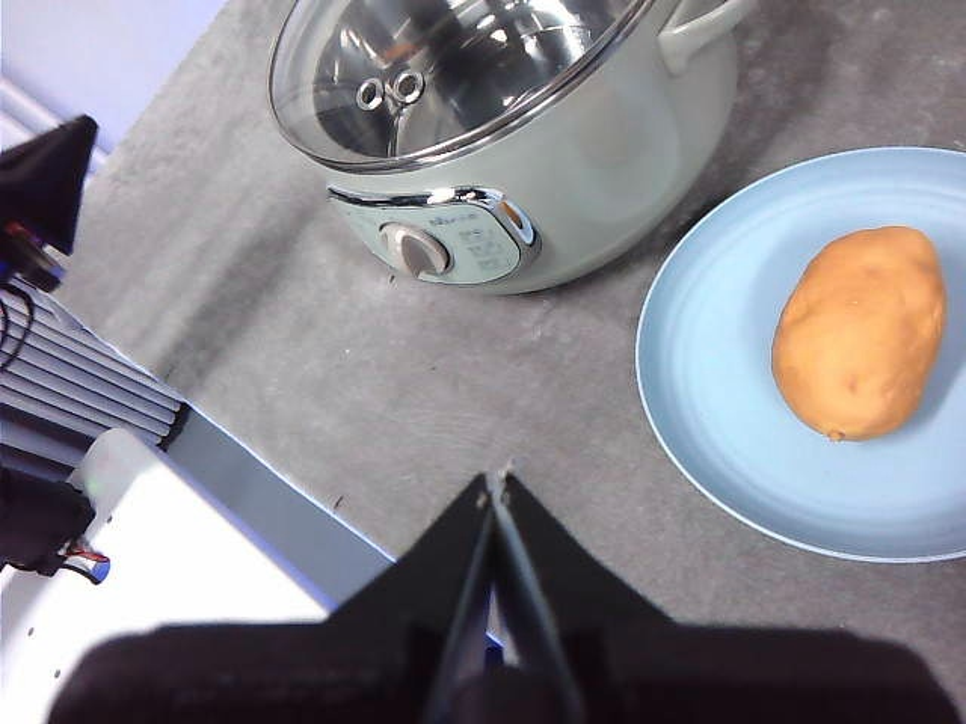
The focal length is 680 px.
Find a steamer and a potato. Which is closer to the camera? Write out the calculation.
Steamer: at (604, 168), depth ≈ 32.6 cm
Potato: at (859, 334), depth ≈ 26.8 cm
Compare the depths: 26.8 < 32.6
Closer: potato
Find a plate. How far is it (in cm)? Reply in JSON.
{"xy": [710, 379], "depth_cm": 34.2}
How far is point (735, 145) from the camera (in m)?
0.402
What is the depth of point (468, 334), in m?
0.431
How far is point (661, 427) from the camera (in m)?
0.328
